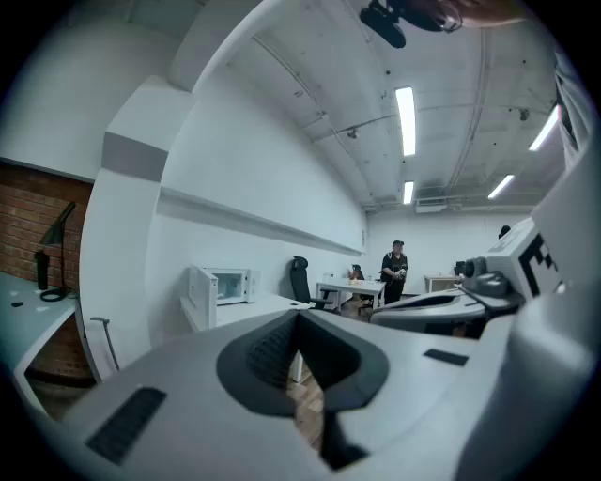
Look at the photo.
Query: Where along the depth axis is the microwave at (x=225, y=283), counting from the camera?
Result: roughly 877 millimetres
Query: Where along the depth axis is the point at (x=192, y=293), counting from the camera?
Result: roughly 750 millimetres
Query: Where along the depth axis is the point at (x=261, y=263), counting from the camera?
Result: roughly 1415 millimetres
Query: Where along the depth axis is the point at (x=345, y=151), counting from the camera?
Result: roughly 2307 millimetres
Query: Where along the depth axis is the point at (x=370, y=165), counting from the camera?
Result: roughly 2779 millimetres
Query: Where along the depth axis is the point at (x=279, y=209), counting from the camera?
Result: roughly 1436 millimetres
